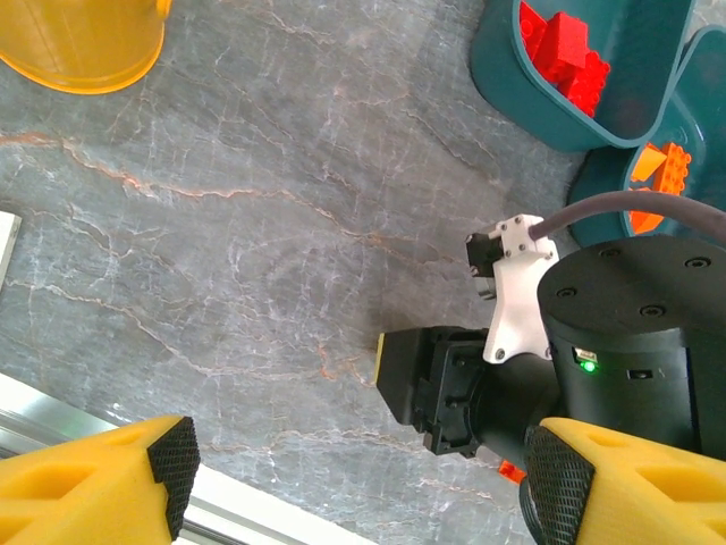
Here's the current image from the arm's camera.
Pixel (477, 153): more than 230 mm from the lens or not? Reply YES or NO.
YES
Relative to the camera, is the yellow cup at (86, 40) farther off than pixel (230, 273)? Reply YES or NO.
NO
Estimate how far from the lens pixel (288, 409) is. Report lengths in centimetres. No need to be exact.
approximately 30 cm
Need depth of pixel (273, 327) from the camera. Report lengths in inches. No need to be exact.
approximately 12 in
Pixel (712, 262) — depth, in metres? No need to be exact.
approximately 0.13 m
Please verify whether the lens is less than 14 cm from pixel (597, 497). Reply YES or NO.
YES
